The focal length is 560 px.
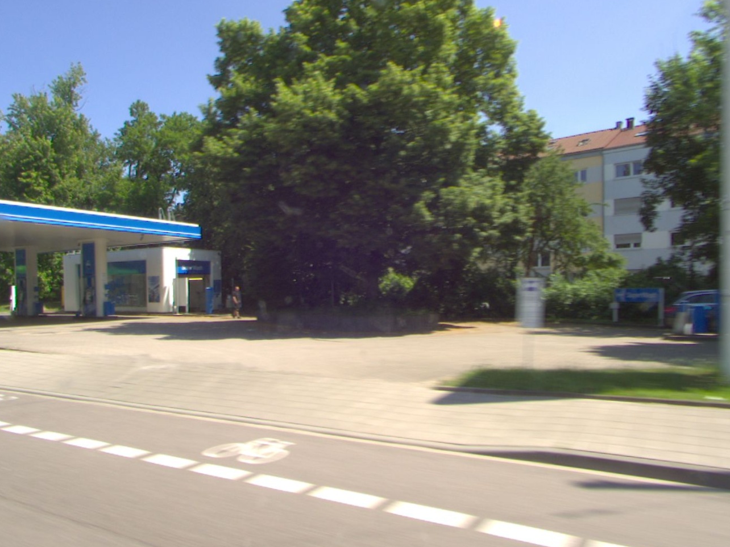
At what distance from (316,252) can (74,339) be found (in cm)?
1152

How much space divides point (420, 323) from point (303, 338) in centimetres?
566

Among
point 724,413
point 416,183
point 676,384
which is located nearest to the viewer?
point 724,413

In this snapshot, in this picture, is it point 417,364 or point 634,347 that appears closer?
point 417,364

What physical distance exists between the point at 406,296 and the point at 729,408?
96.6ft

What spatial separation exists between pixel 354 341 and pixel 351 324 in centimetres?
467

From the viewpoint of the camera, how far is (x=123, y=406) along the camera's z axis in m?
8.27

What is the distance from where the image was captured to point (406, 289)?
1440 inches

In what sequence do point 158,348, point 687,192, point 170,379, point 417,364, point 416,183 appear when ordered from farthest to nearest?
point 687,192 > point 416,183 > point 158,348 > point 417,364 > point 170,379

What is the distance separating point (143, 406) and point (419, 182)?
46.8ft

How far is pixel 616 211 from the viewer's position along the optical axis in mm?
45953

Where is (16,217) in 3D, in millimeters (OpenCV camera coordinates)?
(-15877, -2429, 24994)

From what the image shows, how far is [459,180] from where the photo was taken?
21254 millimetres

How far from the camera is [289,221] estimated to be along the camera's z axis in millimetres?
21259

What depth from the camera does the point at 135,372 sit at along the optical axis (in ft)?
35.7

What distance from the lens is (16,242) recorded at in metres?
36.1

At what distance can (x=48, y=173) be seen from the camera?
2098 inches

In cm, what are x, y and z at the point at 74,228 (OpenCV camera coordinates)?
(-1504, -225, 2844)

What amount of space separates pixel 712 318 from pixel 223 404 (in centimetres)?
1632

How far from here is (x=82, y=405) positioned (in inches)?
331

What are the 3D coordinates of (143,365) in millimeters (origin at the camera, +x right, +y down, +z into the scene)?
(-4717, 1886, 11643)

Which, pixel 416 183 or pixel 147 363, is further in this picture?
pixel 416 183

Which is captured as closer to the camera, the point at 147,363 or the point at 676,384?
the point at 676,384
